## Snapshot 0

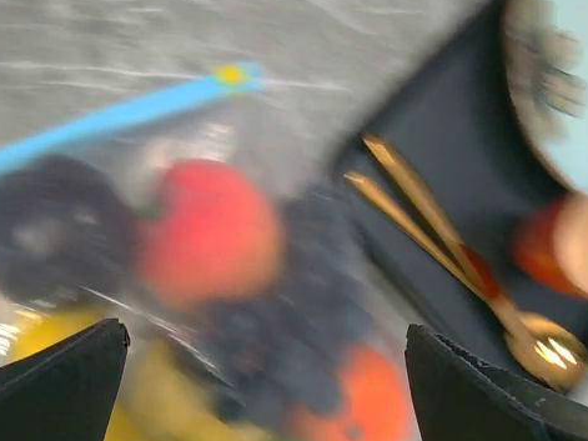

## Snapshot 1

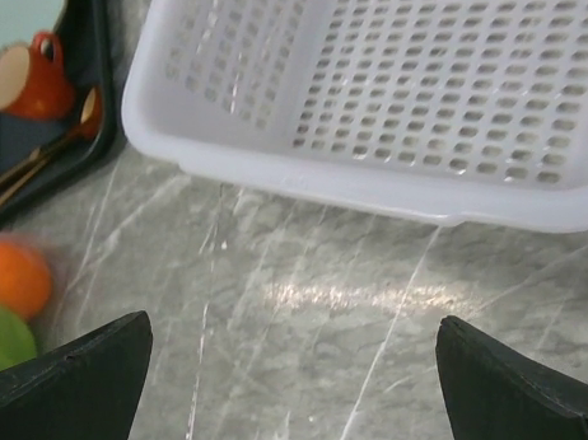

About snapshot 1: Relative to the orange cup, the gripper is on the right.
